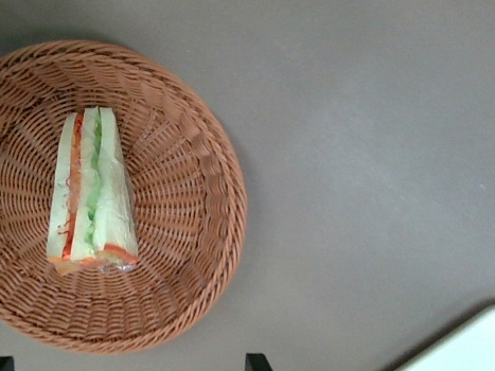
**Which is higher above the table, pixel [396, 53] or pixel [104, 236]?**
pixel [104, 236]

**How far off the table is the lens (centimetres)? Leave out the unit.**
39.6

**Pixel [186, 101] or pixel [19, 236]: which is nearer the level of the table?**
pixel [19, 236]

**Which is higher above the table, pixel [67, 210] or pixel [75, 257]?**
pixel [75, 257]

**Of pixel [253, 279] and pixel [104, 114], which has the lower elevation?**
pixel [253, 279]

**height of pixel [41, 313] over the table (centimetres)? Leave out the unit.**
4.1

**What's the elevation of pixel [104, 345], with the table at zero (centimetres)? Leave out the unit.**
5.8

